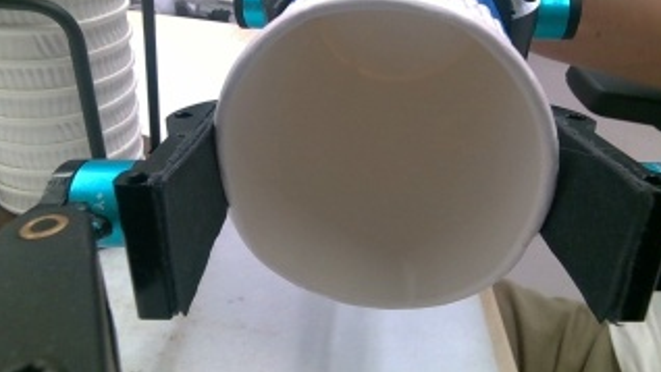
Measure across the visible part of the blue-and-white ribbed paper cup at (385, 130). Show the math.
Actual span ≈ 6.2 cm
Opposite edges: (231, 213), (521, 58)
Apparent span = √((521 - 231)² + (213 - 58)²) = 329 px
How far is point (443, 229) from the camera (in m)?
0.093
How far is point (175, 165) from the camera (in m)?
0.075
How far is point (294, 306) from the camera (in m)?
0.217
